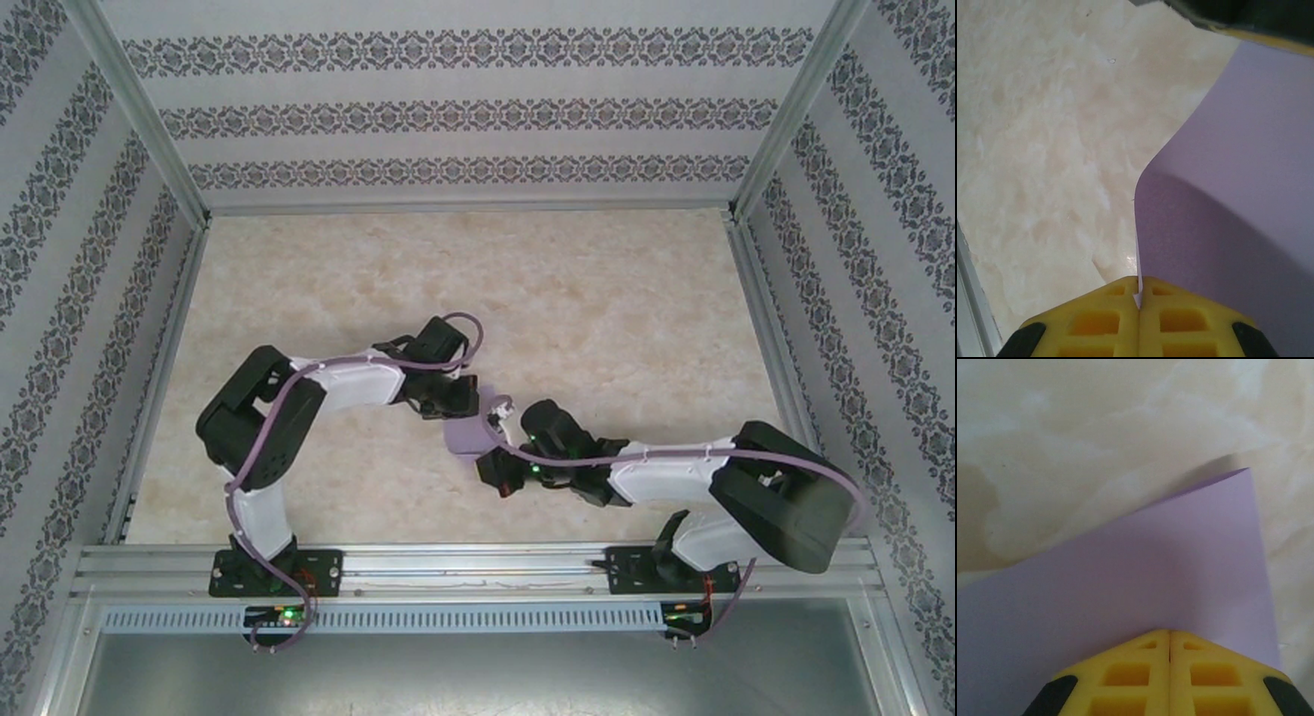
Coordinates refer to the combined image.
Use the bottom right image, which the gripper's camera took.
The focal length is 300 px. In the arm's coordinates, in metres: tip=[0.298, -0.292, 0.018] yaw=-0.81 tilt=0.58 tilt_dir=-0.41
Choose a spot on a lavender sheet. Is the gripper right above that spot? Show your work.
Lavender sheet: pixel (1158, 572)
Spot straight below the gripper: (1167, 642)
Offset right in the picture ~ -0.005 m
Offset up in the picture ~ 0.025 m
Picture right, in the arm's axes = (cos(yaw), sin(yaw)) = (cos(-0.81), sin(-0.81)) = (0.689, -0.724)
Picture up, in the arm's axes = (-sin(yaw), cos(yaw)) = (0.724, 0.689)
Move = offset right * picture right + offset up * picture up = -0.005 * (0.689, -0.724) + 0.025 * (0.724, 0.689) = (0.015, 0.021) m
New position = tip + move = (0.298, -0.292) + (0.015, 0.021) = (0.313, -0.271) m
Distance to move = sqrt(0.015**2 + 0.021**2) = 0.026 m
Lined up (within 0.02 m)? 0.026 >= 0.02, so no
